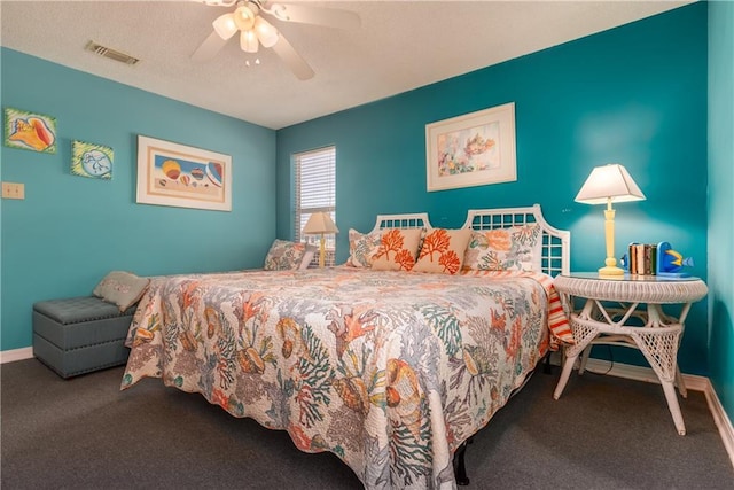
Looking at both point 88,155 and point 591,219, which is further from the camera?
point 88,155

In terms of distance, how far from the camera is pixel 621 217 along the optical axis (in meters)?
2.46

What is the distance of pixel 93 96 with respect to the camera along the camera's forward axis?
10.3 ft

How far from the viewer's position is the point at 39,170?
113 inches

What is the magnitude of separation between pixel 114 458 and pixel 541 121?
11.0 ft

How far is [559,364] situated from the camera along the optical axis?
2664 millimetres

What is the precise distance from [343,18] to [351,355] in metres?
1.78

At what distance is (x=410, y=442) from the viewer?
104 centimetres

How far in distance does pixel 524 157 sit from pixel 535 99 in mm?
462

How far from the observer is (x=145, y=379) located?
2.41m

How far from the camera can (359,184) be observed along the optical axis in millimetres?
3922

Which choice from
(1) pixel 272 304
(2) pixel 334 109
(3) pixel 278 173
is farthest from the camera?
(3) pixel 278 173

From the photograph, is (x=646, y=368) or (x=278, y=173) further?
(x=278, y=173)

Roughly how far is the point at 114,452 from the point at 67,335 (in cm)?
130

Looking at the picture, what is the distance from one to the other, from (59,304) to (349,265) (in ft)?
7.48

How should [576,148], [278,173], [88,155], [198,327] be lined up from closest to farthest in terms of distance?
1. [198,327]
2. [576,148]
3. [88,155]
4. [278,173]

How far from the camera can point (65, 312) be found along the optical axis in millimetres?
2449

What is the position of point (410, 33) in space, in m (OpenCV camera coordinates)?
(0.31, -1.51, 2.52)

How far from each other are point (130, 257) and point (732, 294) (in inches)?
170

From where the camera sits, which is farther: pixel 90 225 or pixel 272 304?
pixel 90 225

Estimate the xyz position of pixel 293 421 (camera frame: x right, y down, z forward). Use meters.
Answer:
(-0.28, 0.67, 1.34)

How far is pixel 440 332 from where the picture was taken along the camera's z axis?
1158 mm

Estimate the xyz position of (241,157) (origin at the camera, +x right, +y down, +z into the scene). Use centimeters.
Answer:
(-155, -108, 434)
